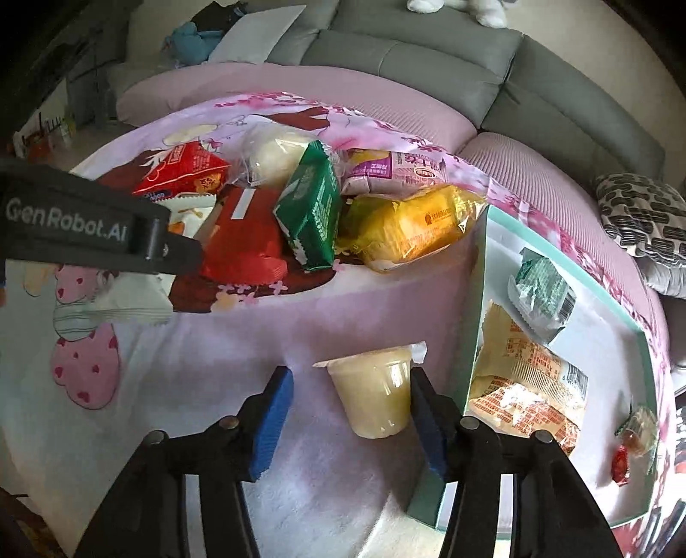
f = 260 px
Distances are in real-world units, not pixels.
Please compute the straight-line distance between the spot at pixel [534, 324] and the spot at pixel [295, 352]. 6.3 inches.
How far away does the spot at pixel [534, 324] sit from the point where this was shot? 6.0 inches.
Can you tell how far the spot at pixel [221, 325] is from the camera? 5.0 inches.
Depth comparison between the spot at pixel [208, 374] and the spot at pixel [344, 342]: which is farther? The spot at pixel [344, 342].
